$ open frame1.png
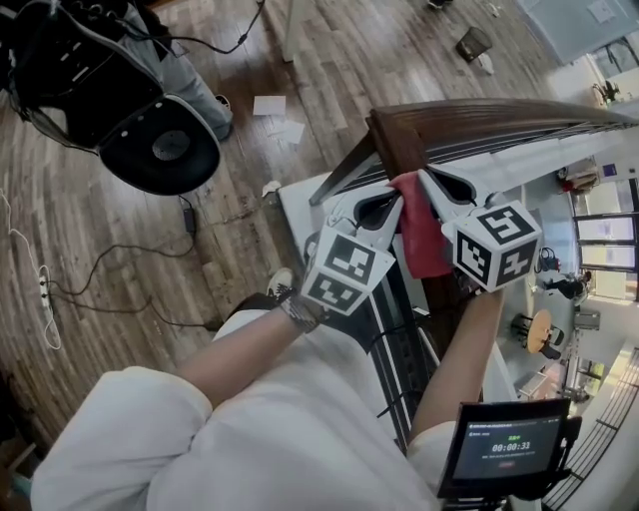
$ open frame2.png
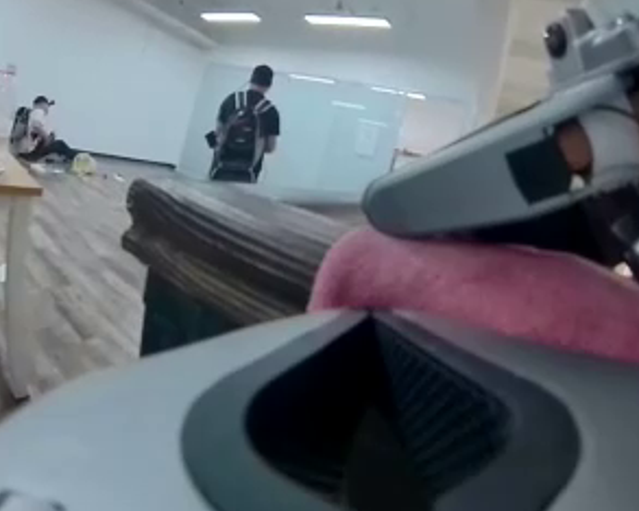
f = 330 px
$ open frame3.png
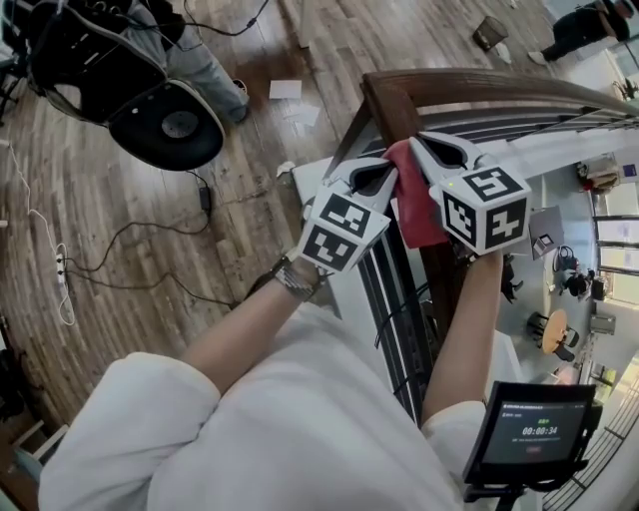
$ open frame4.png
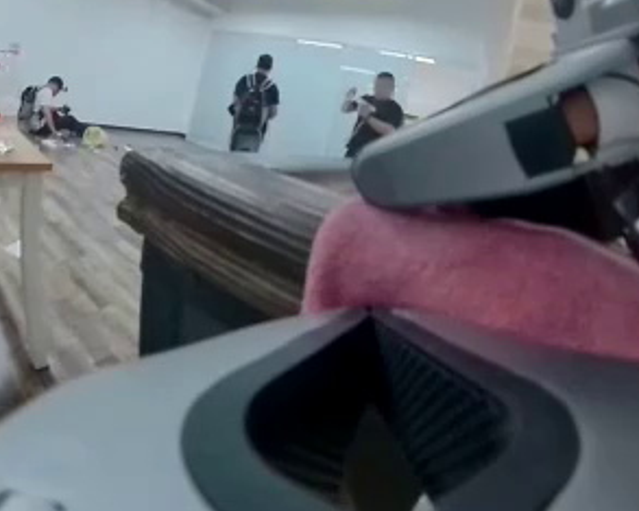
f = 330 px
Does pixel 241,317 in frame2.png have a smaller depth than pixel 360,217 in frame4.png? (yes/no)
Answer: no
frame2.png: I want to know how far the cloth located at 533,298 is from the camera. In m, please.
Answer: roughly 0.10 m
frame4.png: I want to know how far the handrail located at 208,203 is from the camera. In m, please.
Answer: roughly 0.15 m
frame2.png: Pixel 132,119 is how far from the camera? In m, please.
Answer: roughly 4.85 m
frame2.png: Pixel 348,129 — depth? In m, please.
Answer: roughly 4.59 m
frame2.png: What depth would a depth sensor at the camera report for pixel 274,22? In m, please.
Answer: roughly 4.80 m
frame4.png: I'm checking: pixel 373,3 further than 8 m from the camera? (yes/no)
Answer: no
